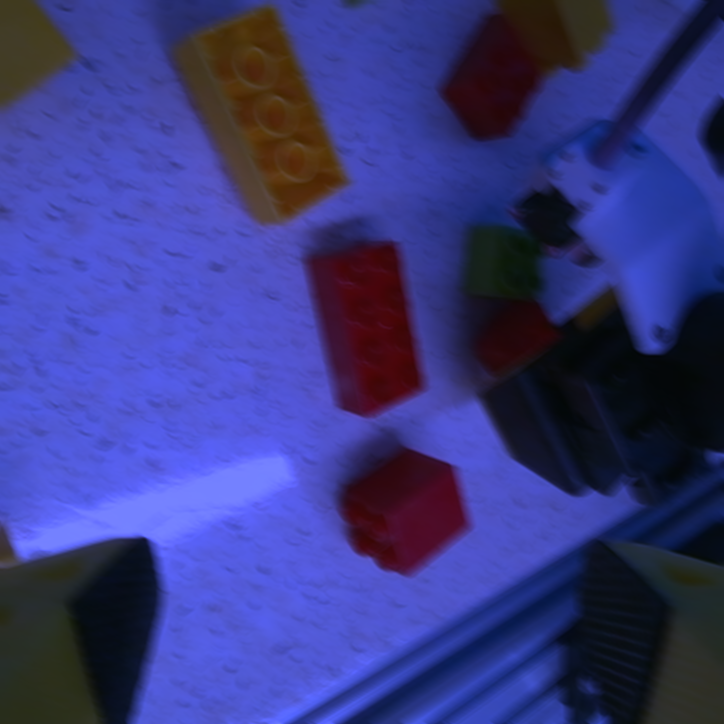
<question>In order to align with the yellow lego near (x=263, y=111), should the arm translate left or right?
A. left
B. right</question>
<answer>A. left</answer>
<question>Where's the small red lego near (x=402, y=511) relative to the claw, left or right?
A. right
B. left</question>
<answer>A. right</answer>
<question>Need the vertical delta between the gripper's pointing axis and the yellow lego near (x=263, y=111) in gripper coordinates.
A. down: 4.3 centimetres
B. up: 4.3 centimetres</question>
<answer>B. up: 4.3 centimetres</answer>
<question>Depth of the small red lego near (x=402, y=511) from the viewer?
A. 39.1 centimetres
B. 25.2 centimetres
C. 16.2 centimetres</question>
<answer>B. 25.2 centimetres</answer>
